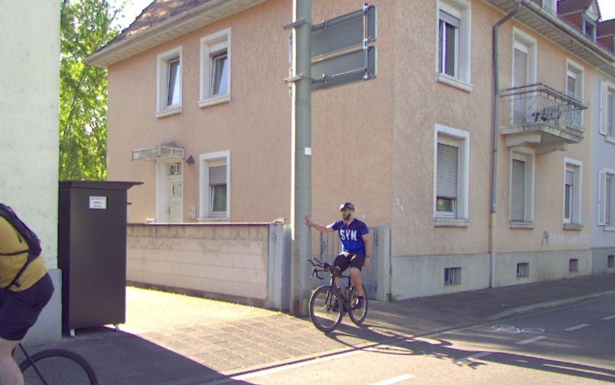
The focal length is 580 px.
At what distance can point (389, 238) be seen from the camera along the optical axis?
1249 centimetres

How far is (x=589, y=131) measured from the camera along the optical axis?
22.1 m

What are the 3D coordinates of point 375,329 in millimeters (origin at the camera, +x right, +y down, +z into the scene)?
(1015, 2024, 9054)

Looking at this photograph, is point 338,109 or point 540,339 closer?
point 540,339

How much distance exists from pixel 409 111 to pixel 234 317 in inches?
253

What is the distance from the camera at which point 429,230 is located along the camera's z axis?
44.9 ft

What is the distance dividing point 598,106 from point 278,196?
13.8m

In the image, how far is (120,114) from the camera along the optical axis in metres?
19.7

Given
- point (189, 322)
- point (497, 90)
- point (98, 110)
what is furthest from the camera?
point (98, 110)

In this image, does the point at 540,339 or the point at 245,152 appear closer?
the point at 540,339

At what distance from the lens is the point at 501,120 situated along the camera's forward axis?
54.7ft

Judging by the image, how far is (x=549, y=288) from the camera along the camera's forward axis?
15636 mm

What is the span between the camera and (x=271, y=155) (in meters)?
14.9

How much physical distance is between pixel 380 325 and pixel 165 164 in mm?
10868

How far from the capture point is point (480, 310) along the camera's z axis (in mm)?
11668

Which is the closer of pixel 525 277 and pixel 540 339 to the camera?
pixel 540 339

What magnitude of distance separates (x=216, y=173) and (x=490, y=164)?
7.29 m

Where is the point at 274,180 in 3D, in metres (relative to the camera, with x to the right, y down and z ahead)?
(-0.87, -0.29, 14.88)

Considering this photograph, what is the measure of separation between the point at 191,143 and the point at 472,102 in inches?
300

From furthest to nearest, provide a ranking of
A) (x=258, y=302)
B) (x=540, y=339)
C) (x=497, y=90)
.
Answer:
(x=497, y=90), (x=258, y=302), (x=540, y=339)

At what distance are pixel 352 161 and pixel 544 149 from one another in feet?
25.8

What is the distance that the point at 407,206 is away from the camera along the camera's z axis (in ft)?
42.9

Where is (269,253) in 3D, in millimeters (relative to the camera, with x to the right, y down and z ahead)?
(-674, 1022, 10124)
